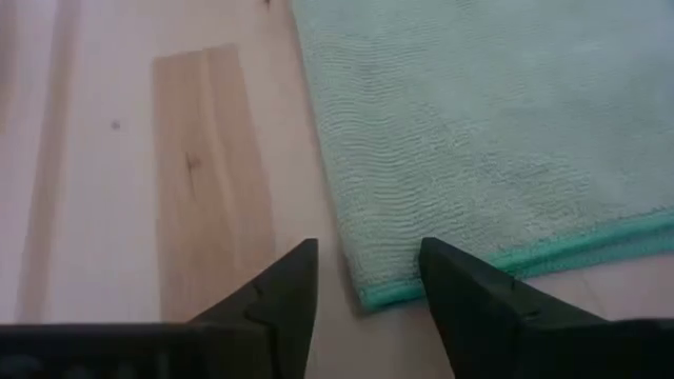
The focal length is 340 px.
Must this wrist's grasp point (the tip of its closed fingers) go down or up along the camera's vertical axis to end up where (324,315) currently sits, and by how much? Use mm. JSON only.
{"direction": "down", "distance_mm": 20}

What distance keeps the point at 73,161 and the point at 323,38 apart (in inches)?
4.41

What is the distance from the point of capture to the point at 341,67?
14.4cm

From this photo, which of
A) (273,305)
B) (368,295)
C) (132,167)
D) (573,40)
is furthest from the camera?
(573,40)

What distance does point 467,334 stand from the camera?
0.257 feet

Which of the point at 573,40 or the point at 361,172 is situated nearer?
the point at 361,172

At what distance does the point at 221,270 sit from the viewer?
4.41 inches

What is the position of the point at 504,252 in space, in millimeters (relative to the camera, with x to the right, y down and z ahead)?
(55, 20, 112)

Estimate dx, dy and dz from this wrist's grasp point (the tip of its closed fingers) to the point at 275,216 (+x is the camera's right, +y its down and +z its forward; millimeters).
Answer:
(-32, -10, 11)

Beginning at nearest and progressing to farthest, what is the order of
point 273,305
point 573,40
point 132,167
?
point 273,305 < point 132,167 < point 573,40

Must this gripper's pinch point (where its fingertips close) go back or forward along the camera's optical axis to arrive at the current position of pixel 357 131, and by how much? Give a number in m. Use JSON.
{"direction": "forward", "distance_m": 0.022}

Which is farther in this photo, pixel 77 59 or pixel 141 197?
pixel 77 59

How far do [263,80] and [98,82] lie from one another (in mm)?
71

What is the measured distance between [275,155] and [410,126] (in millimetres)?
53

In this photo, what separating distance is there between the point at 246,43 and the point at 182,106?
0.136 ft

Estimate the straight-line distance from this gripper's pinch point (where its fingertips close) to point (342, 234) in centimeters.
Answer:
1.2

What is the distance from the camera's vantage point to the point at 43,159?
129 mm

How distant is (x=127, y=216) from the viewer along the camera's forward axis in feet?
0.393

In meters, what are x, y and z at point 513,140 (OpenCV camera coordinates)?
(0.066, -0.019, 0.129)

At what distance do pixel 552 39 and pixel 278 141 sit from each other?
0.128m

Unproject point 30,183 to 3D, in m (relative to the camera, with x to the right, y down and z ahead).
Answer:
(-0.114, -0.003, 0.125)

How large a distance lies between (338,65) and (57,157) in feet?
0.380

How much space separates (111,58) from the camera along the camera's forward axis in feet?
0.491

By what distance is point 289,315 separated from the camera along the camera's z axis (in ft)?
0.218

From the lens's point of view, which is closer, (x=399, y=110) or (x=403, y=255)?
(x=403, y=255)

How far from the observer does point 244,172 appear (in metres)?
0.127

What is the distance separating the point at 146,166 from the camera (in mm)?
128
